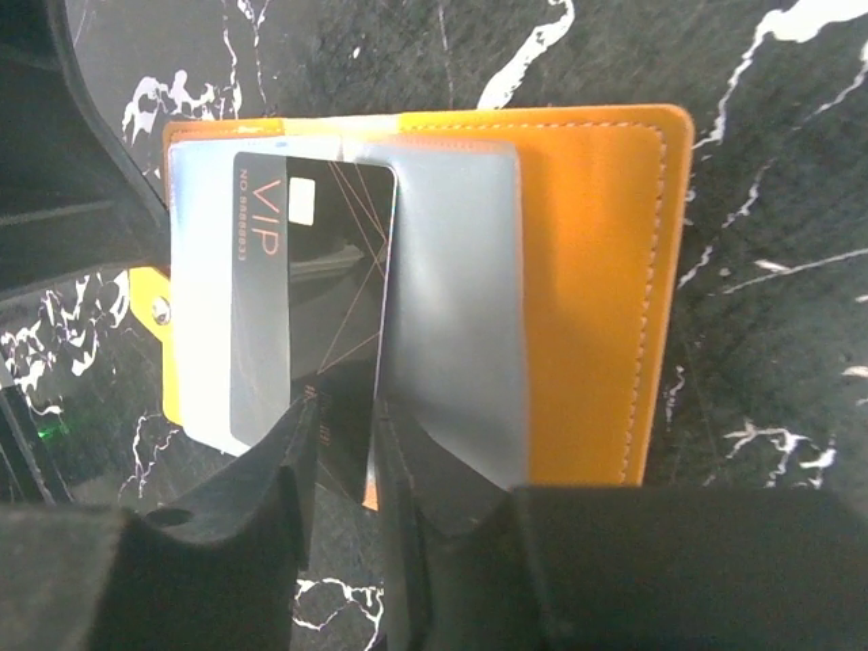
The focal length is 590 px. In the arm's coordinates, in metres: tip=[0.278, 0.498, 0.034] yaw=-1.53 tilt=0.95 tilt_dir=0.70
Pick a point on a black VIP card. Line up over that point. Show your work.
Black VIP card: at (315, 206)
Spot straight below the gripper: (348, 406)
Offset right in the picture ≈ -0.008 m
Offset up in the picture ≈ 0.049 m
Picture right, in the arm's axes = (cos(yaw), sin(yaw)) = (cos(-1.53), sin(-1.53)) = (0.041, -0.999)
Picture up, in the arm's axes = (-sin(yaw), cos(yaw)) = (0.999, 0.041)
Move = offset right × picture right + offset up × picture up = -0.008 × (0.041, -0.999) + 0.049 × (0.999, 0.041) = (0.049, 0.010) m
Target = tip + move = (0.278, 0.498) + (0.049, 0.010) = (0.327, 0.508) m
Distance to move = √(0.049² + 0.010²) = 0.050 m
Lined up before moving (within 0.02 m)? 0.050 ≥ 0.02, so no
